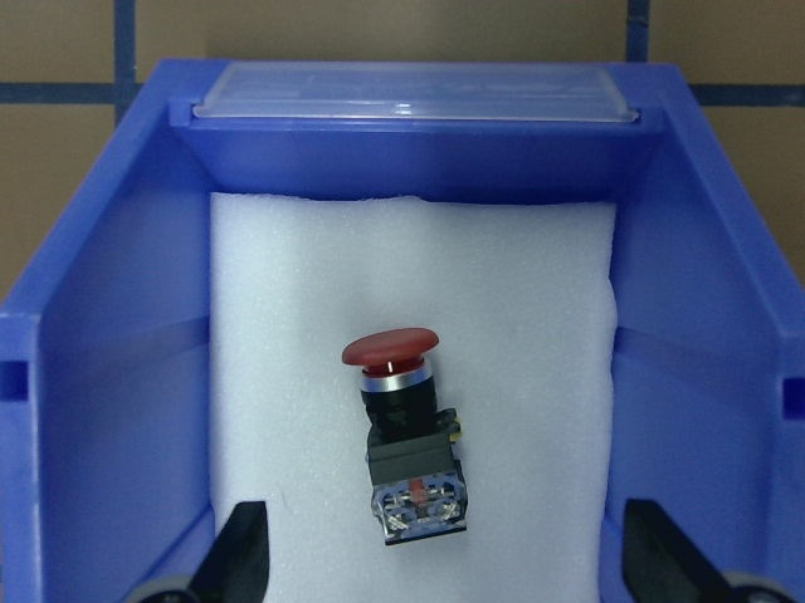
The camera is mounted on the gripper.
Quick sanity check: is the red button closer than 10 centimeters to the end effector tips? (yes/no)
Yes
